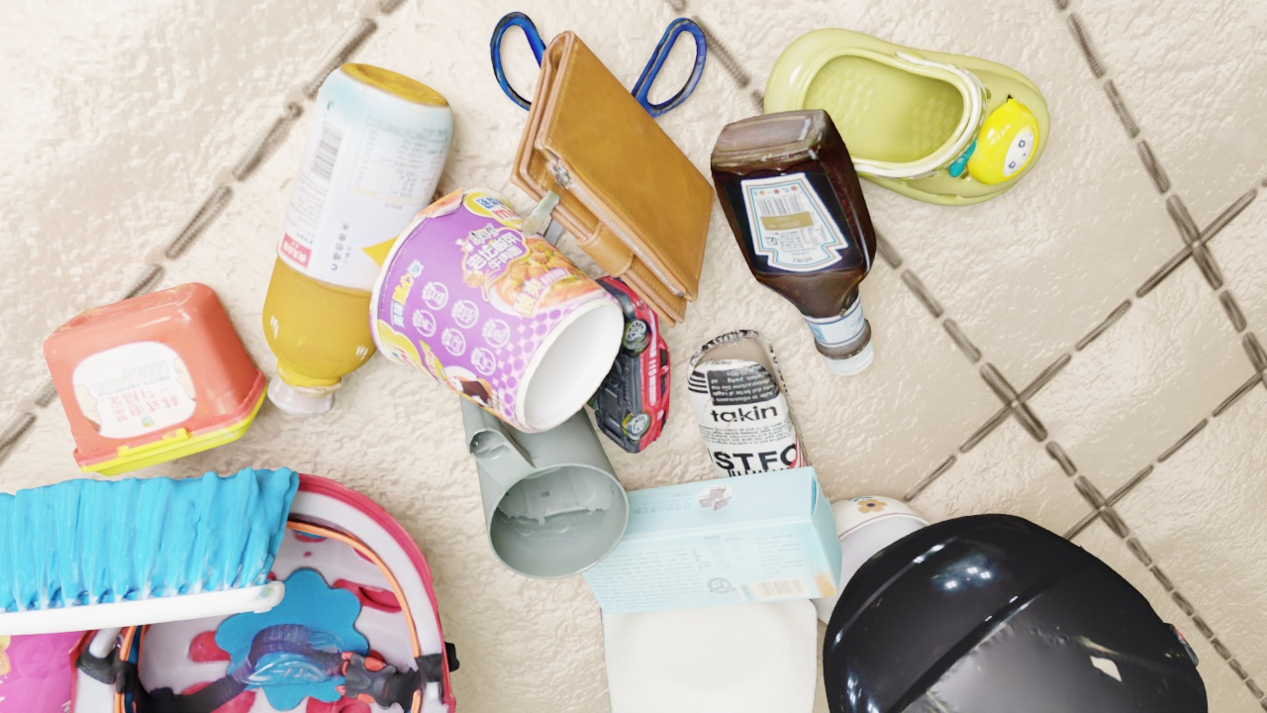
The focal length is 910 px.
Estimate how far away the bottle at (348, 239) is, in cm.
48.2
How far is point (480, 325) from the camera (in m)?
0.435
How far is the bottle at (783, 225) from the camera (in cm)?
56.2
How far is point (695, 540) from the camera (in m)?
0.593
